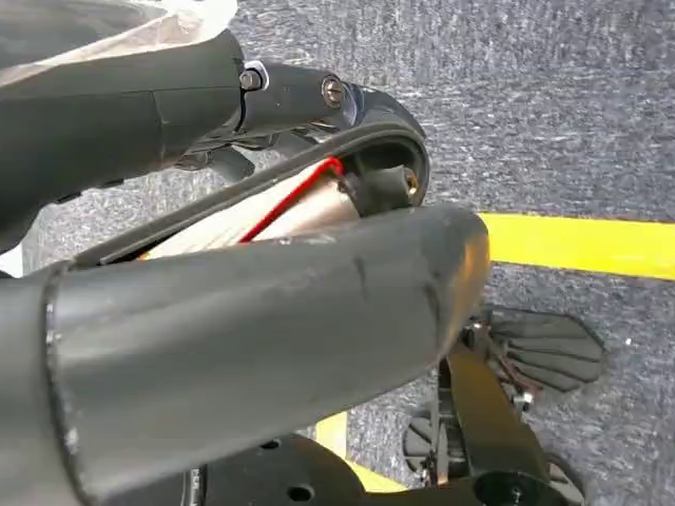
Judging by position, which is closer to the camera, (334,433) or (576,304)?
(576,304)

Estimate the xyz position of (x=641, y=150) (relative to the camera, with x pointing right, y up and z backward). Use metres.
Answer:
(0.312, 0.106, -0.499)

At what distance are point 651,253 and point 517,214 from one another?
0.450ft

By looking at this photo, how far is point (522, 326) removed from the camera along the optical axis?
56.9cm

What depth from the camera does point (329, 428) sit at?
2.575ft

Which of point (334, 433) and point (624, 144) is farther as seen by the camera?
point (334, 433)

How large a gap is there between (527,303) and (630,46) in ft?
0.955

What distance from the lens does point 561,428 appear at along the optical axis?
563 millimetres

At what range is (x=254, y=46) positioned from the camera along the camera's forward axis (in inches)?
29.73

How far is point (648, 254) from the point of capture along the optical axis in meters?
0.505

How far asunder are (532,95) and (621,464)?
0.429 meters

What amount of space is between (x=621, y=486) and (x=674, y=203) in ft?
1.039

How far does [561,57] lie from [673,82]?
4.23 inches

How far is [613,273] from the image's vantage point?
523 millimetres

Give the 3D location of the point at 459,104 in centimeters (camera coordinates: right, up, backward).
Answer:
(15.1, 18.7, -59.2)

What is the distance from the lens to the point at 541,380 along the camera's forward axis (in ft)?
1.842

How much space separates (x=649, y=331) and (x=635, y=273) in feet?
0.206

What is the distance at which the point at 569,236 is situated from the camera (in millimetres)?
542

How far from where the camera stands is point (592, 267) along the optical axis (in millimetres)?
532

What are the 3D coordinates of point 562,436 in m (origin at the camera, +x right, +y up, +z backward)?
(0.266, -0.219, -0.565)

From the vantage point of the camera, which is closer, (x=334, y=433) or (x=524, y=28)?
(x=524, y=28)
